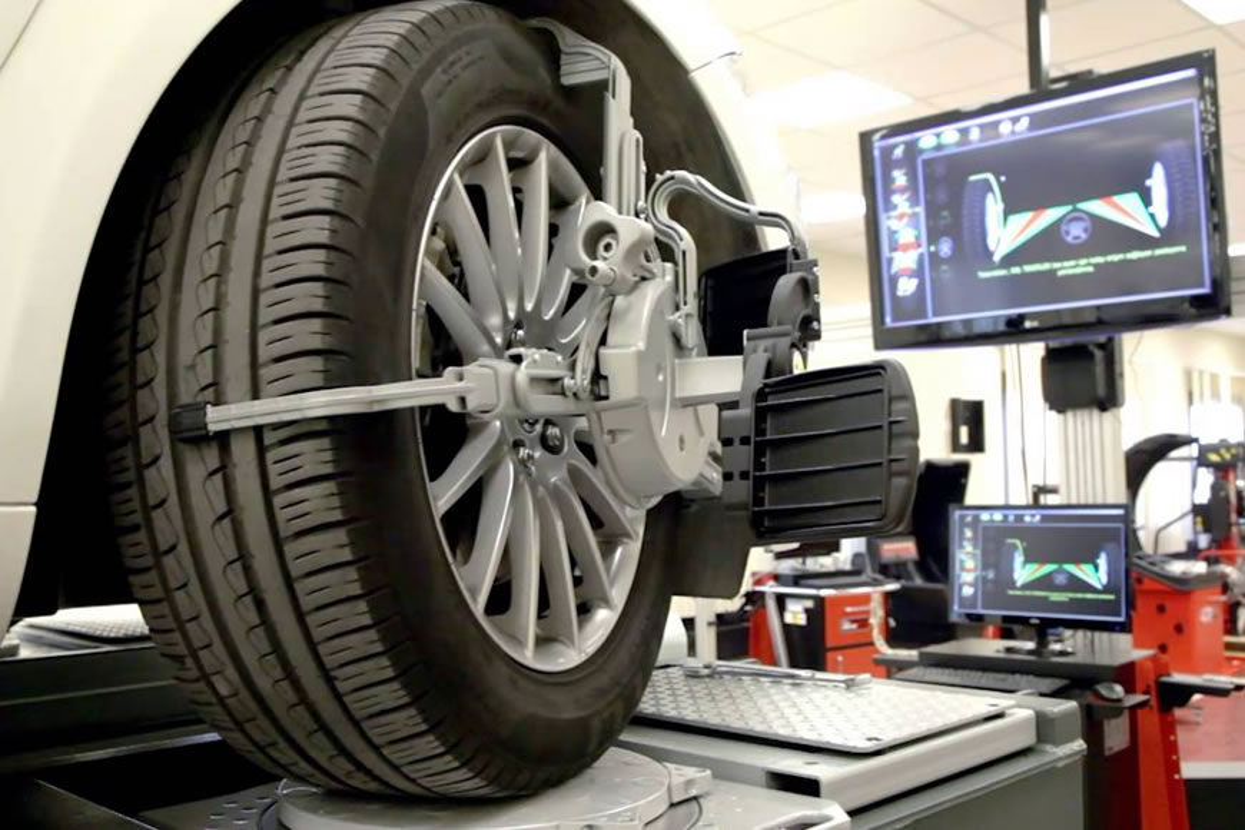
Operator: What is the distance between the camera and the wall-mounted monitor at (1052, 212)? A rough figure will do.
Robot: Approx. 3.5 metres
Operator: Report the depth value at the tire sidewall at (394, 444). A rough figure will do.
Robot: Approx. 1.7 metres
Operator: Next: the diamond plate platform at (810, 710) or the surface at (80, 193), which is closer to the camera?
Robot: The surface at (80, 193)
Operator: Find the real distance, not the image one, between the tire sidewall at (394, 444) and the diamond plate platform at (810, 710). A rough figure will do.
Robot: Approx. 0.7 metres
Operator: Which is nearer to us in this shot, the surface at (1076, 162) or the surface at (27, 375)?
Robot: The surface at (27, 375)
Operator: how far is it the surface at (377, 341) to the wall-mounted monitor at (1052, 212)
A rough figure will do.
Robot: Approx. 2.1 metres
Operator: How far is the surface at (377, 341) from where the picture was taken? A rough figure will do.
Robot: Approx. 1.7 metres
